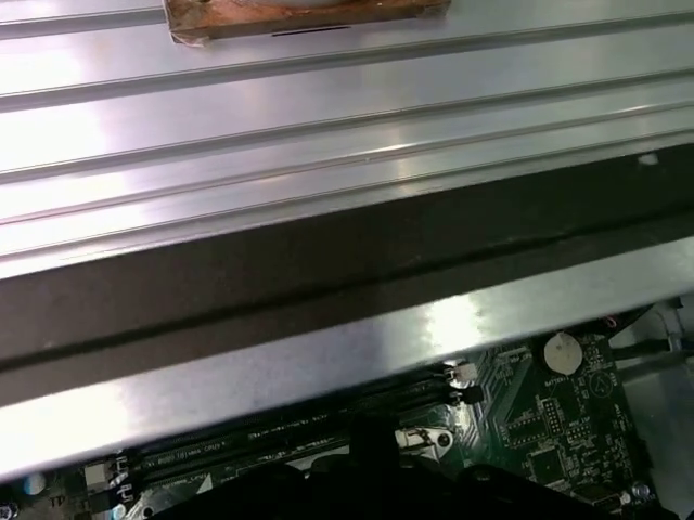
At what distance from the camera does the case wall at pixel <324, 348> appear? 4.5cm
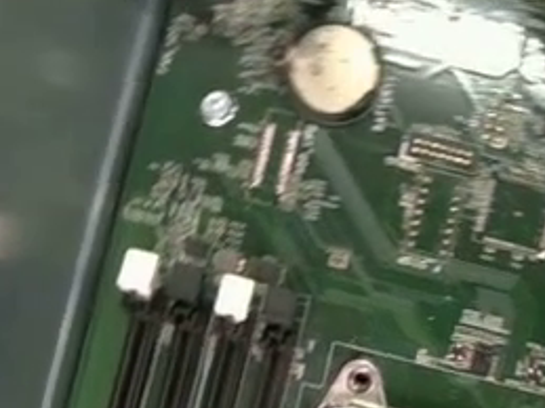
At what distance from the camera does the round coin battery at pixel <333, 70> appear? 19.1cm
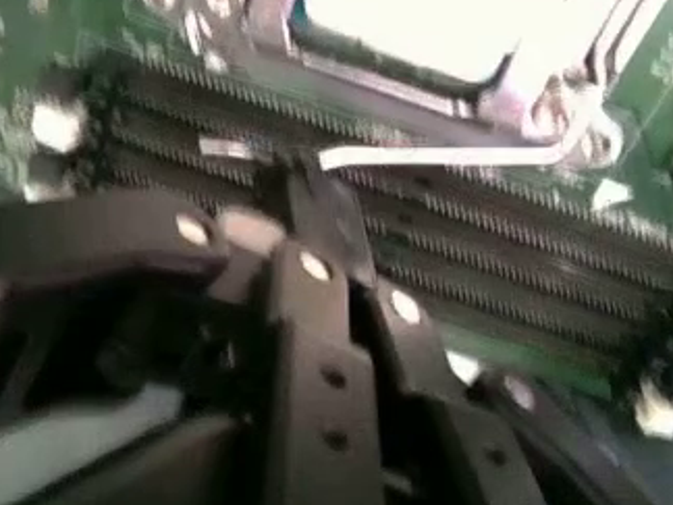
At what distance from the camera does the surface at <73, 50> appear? 17.5cm
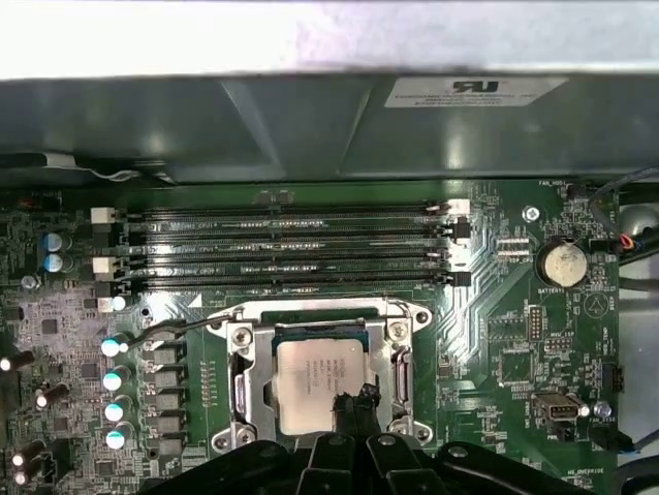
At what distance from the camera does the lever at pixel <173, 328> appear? 18.2cm
